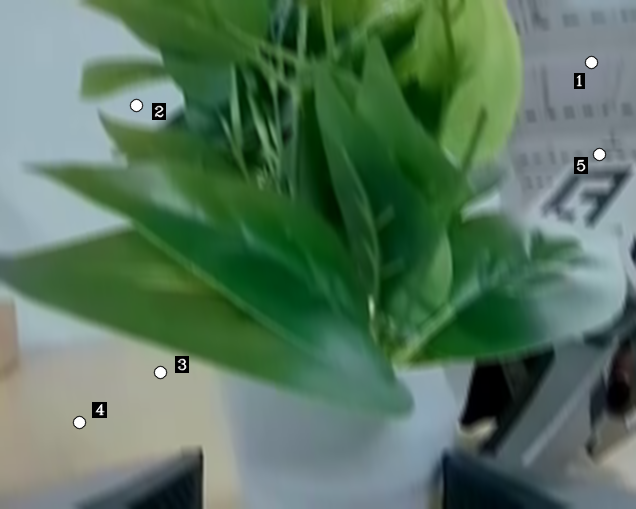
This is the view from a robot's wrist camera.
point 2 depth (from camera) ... 22.3 inches
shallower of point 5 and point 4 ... Point 4
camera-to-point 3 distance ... 13.4 inches
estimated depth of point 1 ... 95.1 inches
